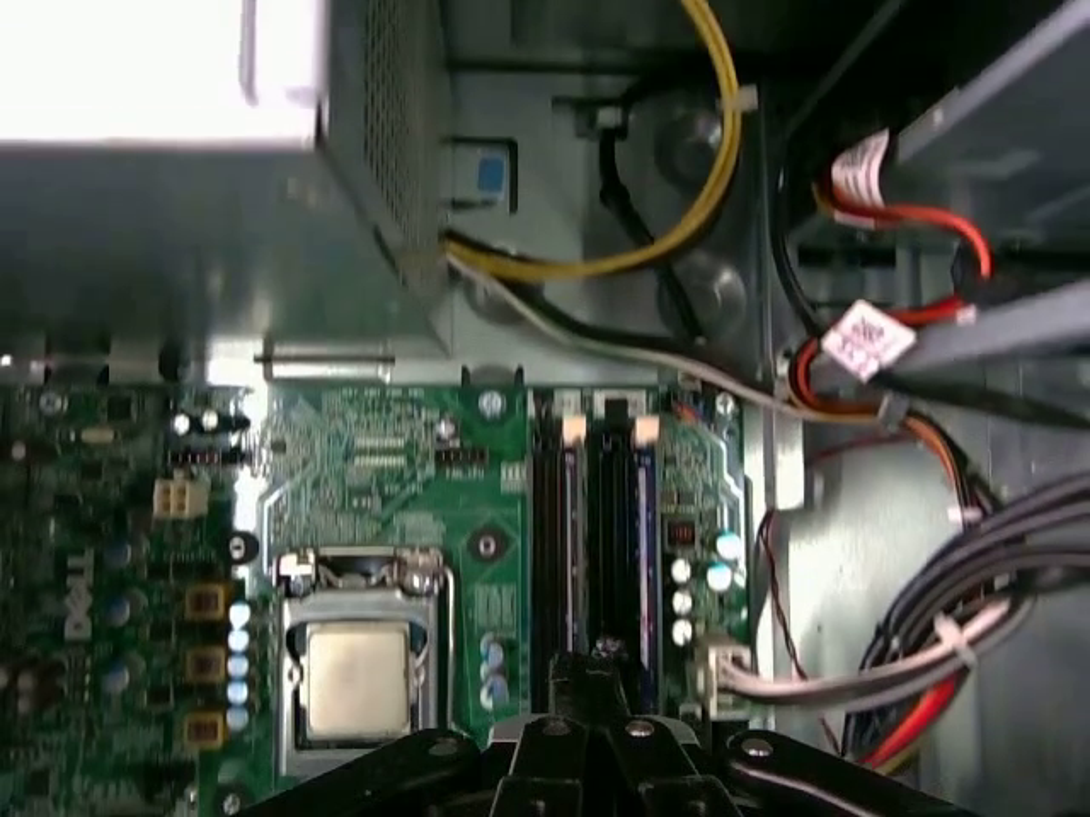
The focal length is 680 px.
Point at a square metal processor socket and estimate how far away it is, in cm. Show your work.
Location: (358, 673)
Opposite edges: (355, 623), (355, 739)
Apparent span = 739 - 623 = 116 px
True span: about 3.4 cm
Depth = focal length * true span / apparent span = 680 * 3.4 / 116 = 19.9 cm
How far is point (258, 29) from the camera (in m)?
0.068
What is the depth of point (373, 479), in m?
0.206
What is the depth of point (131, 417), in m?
0.203
